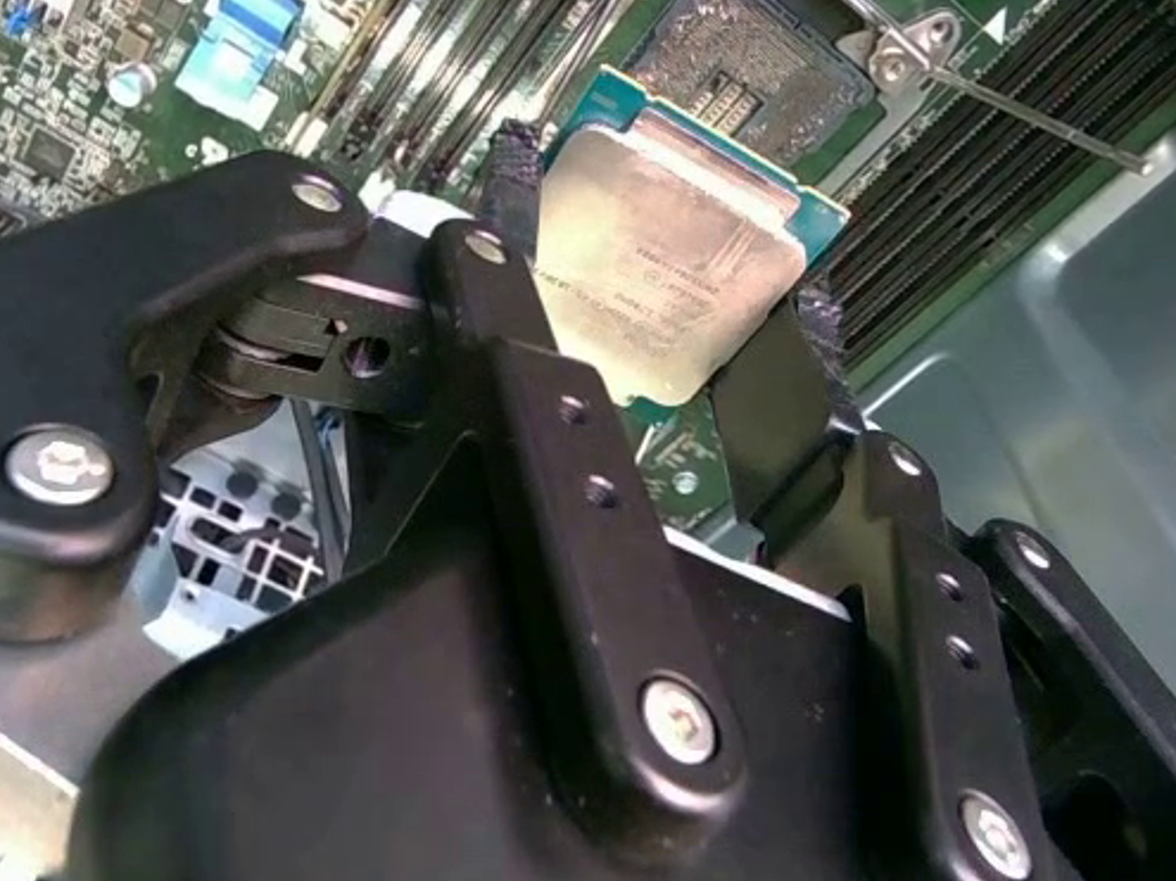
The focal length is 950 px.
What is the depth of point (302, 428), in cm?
26.5
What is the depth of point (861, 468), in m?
0.118
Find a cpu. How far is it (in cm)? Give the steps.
Position in the image: (678, 231)
Edge pixels: (540, 186), (761, 322)
Size in pixels = sqrt((761 - 540)^2 + (322 - 186)^2) = 259 px
Real size ≈ 4.2 cm
Distance = focal length * real size / size in pixels = 950 * 4.2 / 259 = 15.4 cm
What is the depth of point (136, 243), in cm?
8.3
